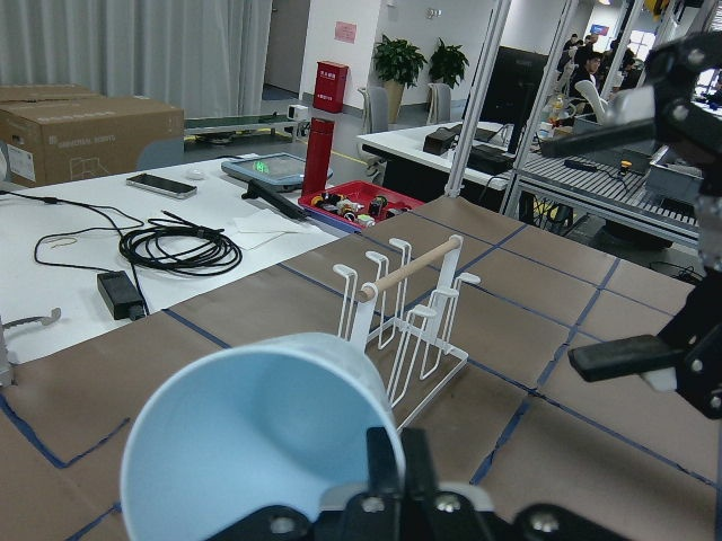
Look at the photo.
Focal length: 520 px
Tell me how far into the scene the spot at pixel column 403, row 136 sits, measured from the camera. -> 242.9 cm
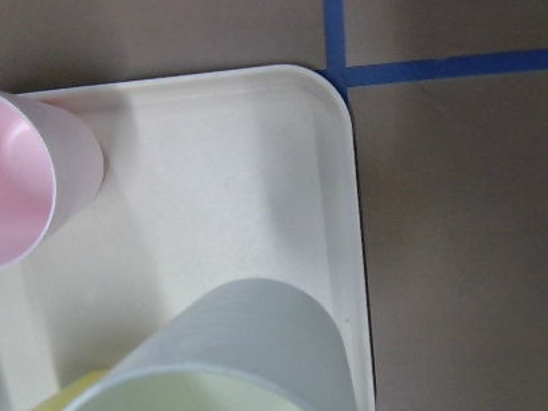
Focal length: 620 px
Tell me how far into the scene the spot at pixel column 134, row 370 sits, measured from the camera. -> 14.1 cm
